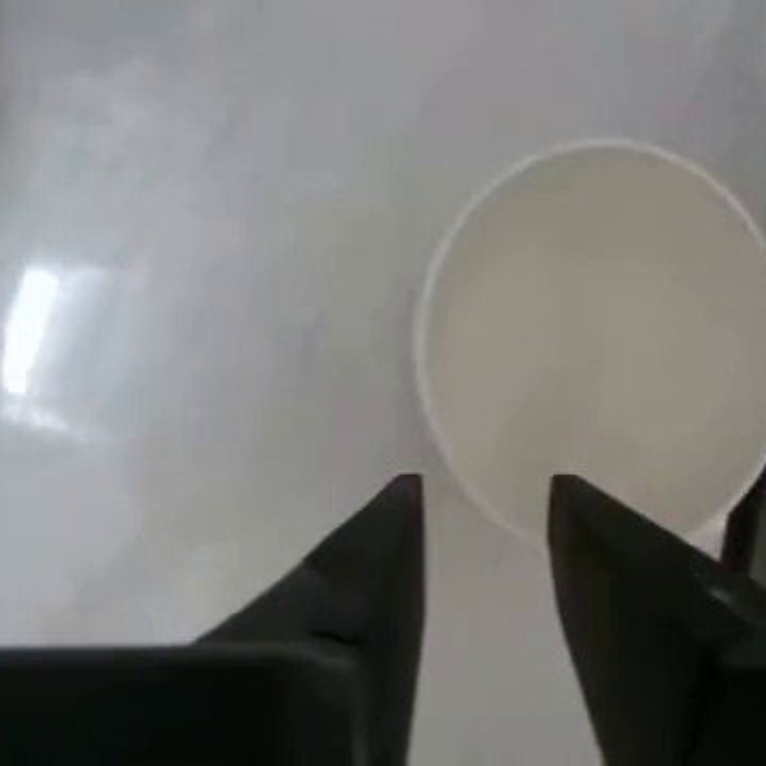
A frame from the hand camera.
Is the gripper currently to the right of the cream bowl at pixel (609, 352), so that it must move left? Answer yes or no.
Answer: No.
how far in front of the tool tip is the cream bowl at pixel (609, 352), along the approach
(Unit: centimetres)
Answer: 22.3 centimetres.
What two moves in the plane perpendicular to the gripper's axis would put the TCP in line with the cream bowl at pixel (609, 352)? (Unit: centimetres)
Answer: Right by 7.9 centimetres; down by 4.1 centimetres.
